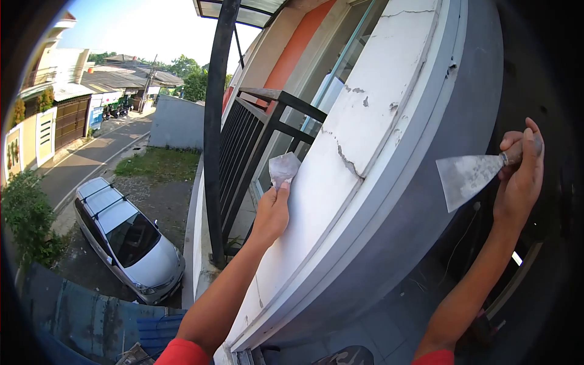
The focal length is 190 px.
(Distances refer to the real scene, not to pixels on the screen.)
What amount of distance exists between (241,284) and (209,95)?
20.59 inches

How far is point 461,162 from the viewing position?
0.152m

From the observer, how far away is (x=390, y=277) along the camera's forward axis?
54.1cm

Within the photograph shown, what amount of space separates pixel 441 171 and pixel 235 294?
36.2 centimetres

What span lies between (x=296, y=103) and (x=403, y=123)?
1.643 ft

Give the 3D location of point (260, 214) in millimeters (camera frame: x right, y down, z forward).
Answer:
(-47, 37, 335)

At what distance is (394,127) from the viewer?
0.214 metres

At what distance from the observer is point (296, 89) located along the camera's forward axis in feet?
5.426

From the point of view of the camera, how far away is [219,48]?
41.1 cm

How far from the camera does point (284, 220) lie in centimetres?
32.9

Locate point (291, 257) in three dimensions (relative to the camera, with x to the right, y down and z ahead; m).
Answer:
(0.008, 0.121, 0.340)

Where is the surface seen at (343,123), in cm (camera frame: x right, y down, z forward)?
(9.8, -12.1, 29.8)

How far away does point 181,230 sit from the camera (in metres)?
5.962

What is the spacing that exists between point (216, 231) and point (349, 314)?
0.692 meters

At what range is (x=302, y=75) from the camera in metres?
1.612

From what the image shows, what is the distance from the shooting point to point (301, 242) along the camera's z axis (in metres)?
0.324

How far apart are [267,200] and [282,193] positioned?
0.118 feet
